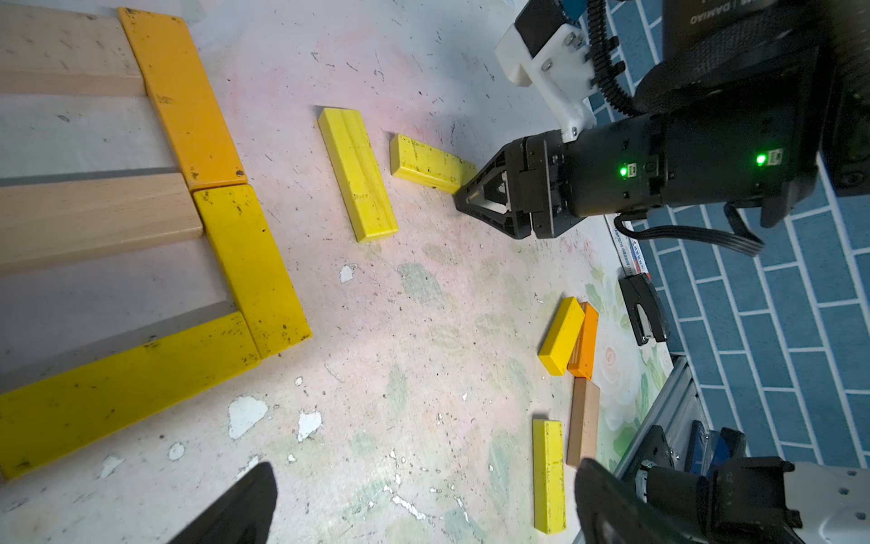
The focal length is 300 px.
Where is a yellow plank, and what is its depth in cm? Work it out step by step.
Position in the image: (70, 395)
Edge pixels: (105, 358), (134, 422)
Apparent size = √((134 − 105)² + (422 − 358)²) = 70 px
Actual size ≈ 2.9 cm
Distance from the camera = focal length × actual size ÷ apparent size = 300 × 2.9 ÷ 70 = 12.4 cm
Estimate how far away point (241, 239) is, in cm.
16.8
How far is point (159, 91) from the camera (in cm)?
15.9
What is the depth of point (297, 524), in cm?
17.2
